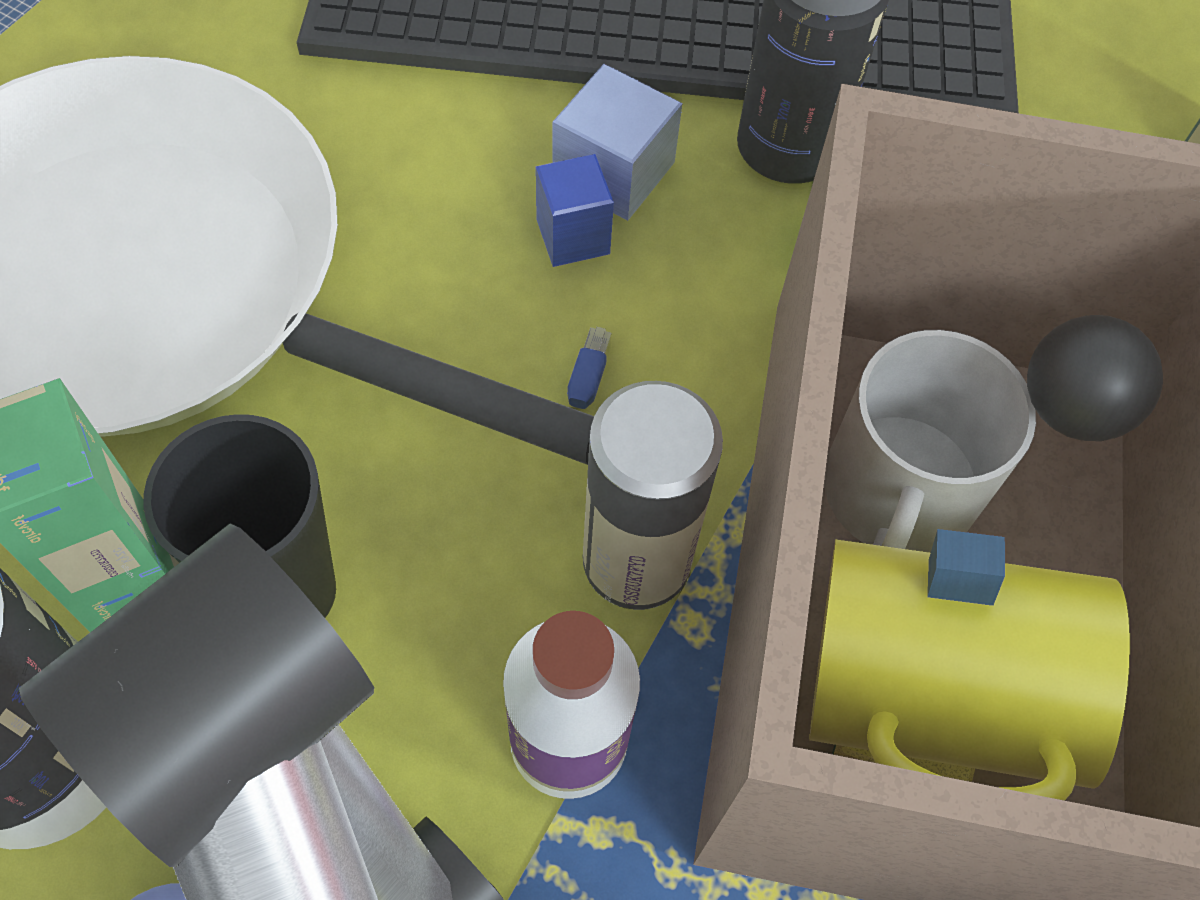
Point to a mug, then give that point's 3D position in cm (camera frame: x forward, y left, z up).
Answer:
[973,670], at (47.2, -14.2, -8.4)

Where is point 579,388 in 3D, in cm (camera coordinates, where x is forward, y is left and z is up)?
(63.8, 1.1, 3.2)

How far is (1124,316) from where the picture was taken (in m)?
0.611

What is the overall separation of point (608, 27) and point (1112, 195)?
0.337 meters

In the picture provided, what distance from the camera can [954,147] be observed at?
1.748 ft

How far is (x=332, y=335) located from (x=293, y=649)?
35.5cm

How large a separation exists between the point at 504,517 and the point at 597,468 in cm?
14.0

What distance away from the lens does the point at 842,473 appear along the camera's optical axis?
594mm

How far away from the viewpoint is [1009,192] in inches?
21.67

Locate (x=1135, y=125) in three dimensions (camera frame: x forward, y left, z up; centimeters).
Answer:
(75.3, -32.5, 19.7)

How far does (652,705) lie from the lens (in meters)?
0.576

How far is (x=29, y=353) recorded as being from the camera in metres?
0.647

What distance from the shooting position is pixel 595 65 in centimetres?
74.1

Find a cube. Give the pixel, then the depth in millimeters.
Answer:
[620, 134], 668 millimeters

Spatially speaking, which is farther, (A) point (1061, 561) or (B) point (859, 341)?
(B) point (859, 341)

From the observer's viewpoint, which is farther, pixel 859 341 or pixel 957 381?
pixel 859 341

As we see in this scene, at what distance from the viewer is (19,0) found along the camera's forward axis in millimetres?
1681

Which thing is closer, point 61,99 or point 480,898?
point 480,898

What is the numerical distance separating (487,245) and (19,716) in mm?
357
